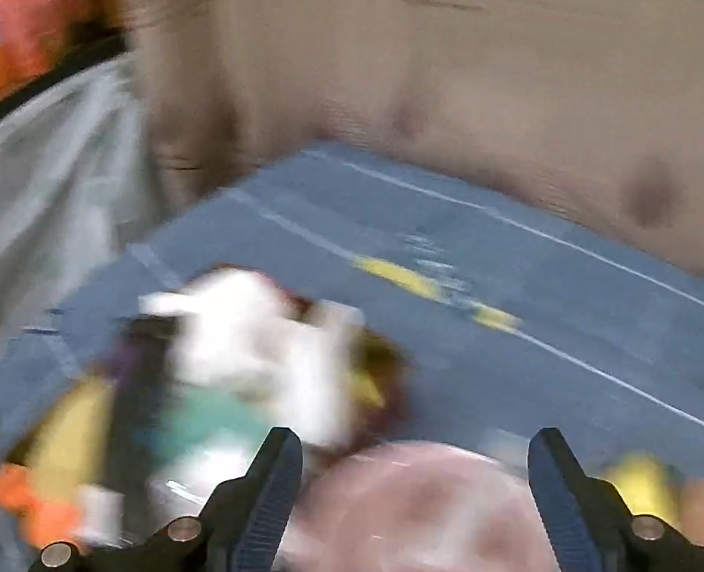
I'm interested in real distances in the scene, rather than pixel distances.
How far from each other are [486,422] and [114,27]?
86.8cm

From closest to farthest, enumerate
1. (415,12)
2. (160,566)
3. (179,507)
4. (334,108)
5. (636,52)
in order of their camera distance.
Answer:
(160,566), (179,507), (636,52), (415,12), (334,108)

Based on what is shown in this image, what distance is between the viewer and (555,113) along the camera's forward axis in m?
0.349

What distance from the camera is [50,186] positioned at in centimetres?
66.2

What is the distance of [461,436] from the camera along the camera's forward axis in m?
0.261

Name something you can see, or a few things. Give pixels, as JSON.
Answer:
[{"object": "pink cup", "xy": [432, 551]}]

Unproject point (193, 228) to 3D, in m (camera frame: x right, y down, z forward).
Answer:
(-0.171, -0.062, 0.475)

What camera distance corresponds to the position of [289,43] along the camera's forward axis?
0.461 meters

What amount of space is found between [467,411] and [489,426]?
1.7 cm

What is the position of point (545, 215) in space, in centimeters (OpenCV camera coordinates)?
(18.5, -7.0, 41.7)

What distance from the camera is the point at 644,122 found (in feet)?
0.996

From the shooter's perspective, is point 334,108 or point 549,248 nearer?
point 549,248

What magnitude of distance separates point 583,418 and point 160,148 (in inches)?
27.16

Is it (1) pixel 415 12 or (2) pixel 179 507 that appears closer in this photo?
(2) pixel 179 507

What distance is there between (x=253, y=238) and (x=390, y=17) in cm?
24.6

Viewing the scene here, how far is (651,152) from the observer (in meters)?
0.315

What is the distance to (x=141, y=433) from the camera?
7.98 inches

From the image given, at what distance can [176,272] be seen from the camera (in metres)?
0.420
